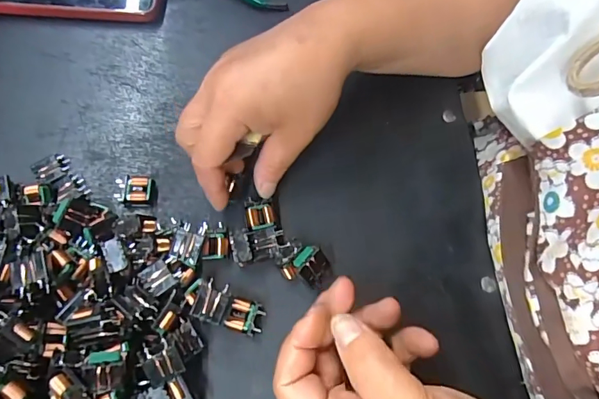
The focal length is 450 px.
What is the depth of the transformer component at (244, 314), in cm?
27.1
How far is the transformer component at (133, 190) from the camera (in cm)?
30.3
